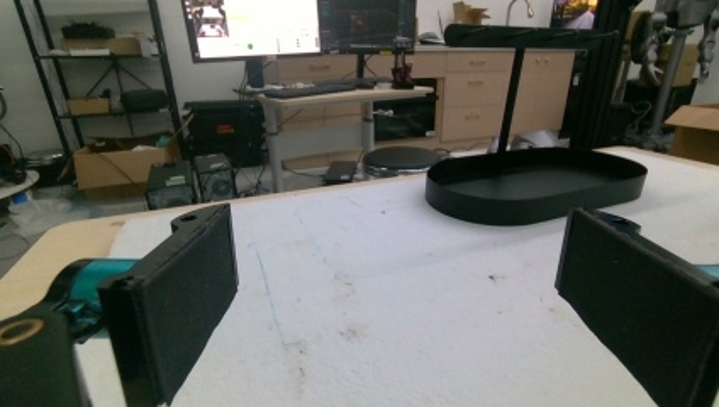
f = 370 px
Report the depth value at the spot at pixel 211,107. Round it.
248 centimeters
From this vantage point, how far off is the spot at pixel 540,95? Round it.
315 centimeters
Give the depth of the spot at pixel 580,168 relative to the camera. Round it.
54 centimeters
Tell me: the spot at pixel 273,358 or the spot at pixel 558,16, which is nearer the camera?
The spot at pixel 273,358
